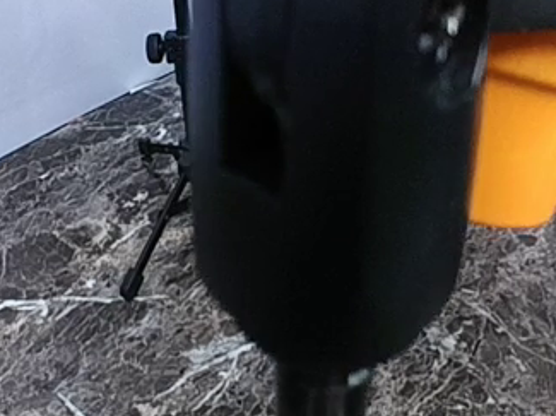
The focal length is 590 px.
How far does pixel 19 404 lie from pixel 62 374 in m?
0.036

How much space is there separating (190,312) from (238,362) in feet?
0.183

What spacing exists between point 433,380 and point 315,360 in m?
0.330

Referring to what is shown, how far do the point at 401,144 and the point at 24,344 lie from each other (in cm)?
39.8

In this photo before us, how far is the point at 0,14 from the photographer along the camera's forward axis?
52.5cm

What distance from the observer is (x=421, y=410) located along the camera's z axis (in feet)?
1.100

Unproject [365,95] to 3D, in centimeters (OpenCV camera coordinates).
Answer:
(0.6, -0.7, 3.7)

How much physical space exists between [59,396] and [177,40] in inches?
9.85

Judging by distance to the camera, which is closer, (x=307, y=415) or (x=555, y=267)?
(x=307, y=415)

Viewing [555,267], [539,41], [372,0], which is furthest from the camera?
[555,267]

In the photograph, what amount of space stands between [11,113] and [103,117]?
103 millimetres

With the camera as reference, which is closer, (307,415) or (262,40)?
(262,40)

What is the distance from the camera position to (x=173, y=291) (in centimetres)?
41.8

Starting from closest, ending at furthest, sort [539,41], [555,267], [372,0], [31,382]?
[372,0] < [539,41] < [31,382] < [555,267]

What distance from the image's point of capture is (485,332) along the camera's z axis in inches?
14.93

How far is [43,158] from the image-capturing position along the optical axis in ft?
1.841

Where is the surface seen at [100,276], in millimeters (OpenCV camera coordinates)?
(-135, 52, 431)

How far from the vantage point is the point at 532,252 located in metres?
0.439

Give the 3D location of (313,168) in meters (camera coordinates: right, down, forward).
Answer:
(0.002, -0.003, 0.040)

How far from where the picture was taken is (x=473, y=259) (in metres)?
0.437

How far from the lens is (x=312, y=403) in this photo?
64mm

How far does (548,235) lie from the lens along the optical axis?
45.4cm
